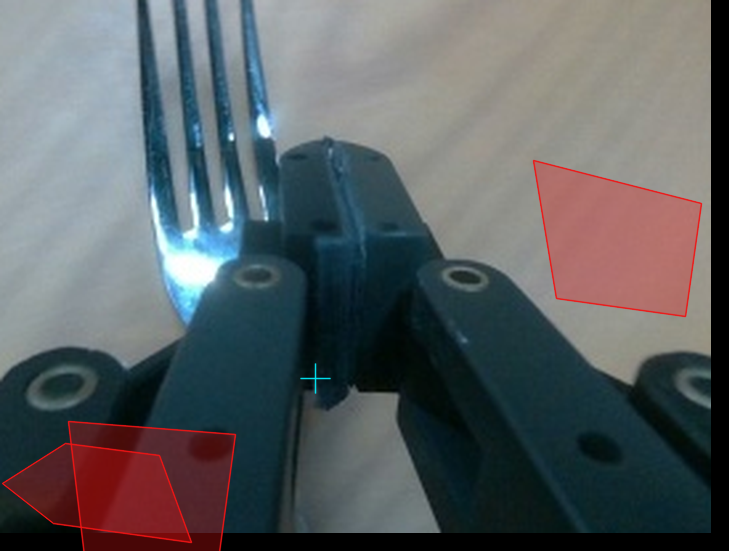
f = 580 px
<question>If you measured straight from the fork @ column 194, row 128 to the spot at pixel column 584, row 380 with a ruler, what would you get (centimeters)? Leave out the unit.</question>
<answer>7.5</answer>
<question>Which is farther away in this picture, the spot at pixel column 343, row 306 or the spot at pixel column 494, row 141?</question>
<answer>spot at pixel column 494, row 141</answer>
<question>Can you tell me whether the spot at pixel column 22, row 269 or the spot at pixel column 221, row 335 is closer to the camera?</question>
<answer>spot at pixel column 221, row 335</answer>
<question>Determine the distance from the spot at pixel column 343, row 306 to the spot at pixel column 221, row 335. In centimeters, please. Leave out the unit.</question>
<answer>2.3</answer>
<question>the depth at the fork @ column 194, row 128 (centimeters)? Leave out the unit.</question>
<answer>10.2</answer>
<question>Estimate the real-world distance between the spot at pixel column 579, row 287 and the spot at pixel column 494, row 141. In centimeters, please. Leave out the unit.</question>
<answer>3.5</answer>
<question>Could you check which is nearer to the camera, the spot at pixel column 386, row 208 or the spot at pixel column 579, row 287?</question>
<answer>spot at pixel column 386, row 208</answer>
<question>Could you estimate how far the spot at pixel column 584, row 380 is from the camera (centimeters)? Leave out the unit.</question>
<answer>6.5</answer>
